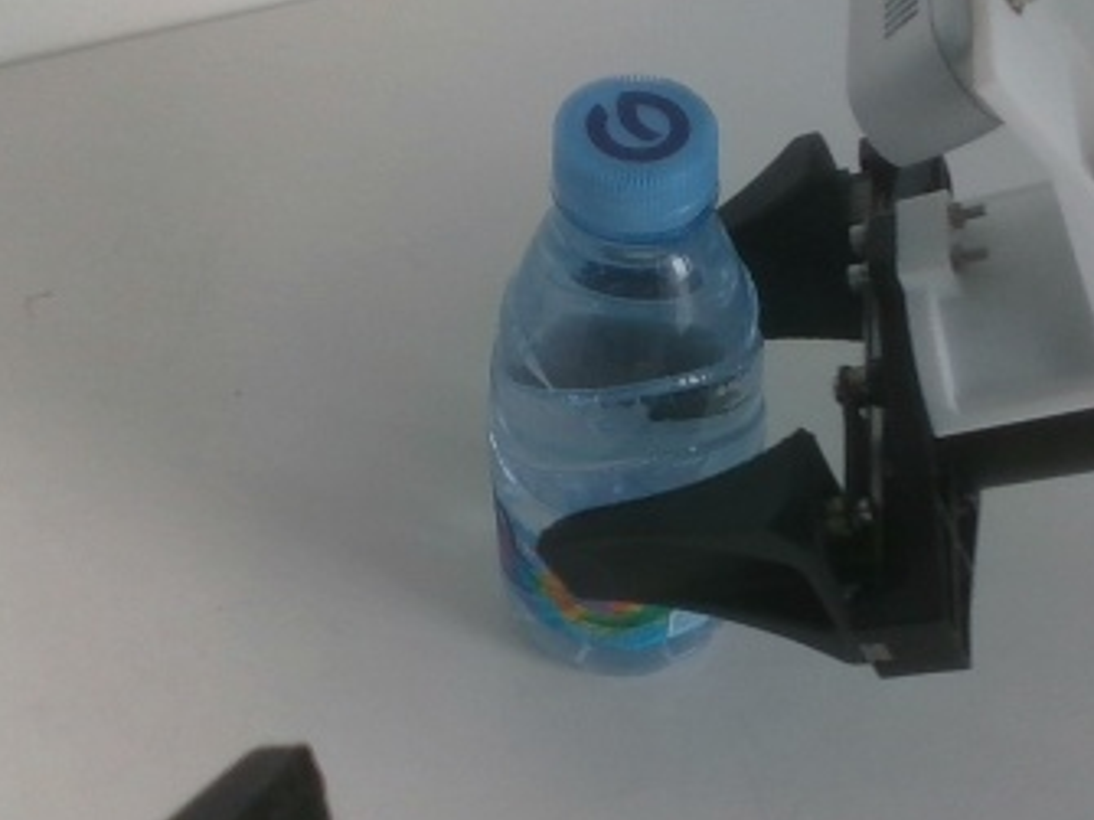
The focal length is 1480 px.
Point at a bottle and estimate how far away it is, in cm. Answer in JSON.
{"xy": [628, 357], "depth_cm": 29.9}
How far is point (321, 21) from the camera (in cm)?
53.8
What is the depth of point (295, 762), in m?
0.111
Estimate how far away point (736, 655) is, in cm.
39.0
